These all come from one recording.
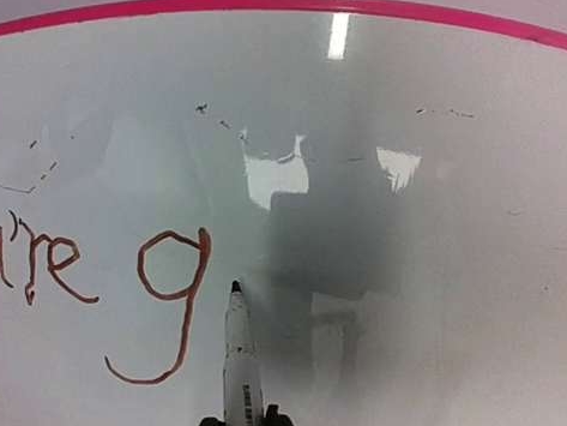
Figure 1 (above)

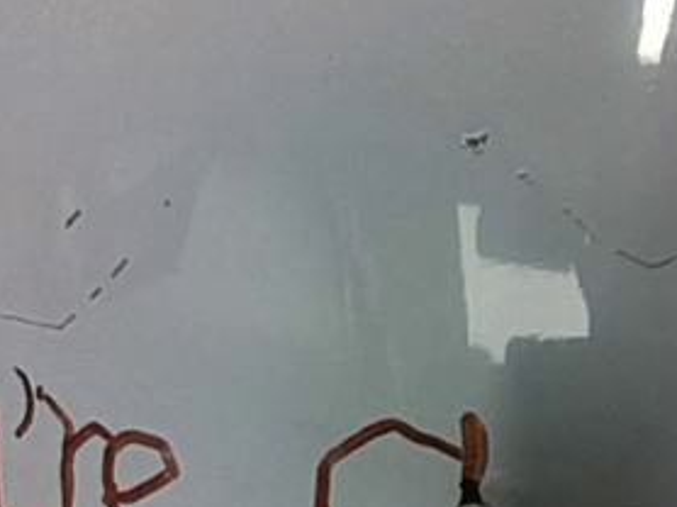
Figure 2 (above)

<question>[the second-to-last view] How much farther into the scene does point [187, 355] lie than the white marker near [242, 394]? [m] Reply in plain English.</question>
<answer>0.072 m farther.</answer>
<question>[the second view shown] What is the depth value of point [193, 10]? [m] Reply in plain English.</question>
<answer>Depth: 0.144 m.</answer>
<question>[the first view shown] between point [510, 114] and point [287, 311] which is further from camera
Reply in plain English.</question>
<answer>I think point [287, 311].</answer>
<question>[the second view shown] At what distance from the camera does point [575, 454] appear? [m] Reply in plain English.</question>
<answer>0.128 m.</answer>
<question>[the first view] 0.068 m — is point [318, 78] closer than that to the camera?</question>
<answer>no</answer>
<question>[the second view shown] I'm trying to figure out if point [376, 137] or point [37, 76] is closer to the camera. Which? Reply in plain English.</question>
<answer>Going with point [376, 137].</answer>
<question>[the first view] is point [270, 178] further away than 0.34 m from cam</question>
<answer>no</answer>
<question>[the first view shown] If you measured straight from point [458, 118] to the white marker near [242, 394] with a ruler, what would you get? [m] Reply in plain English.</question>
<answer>About 0.109 m.</answer>
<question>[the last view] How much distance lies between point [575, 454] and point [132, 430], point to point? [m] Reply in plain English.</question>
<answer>I'd say 0.085 m.</answer>
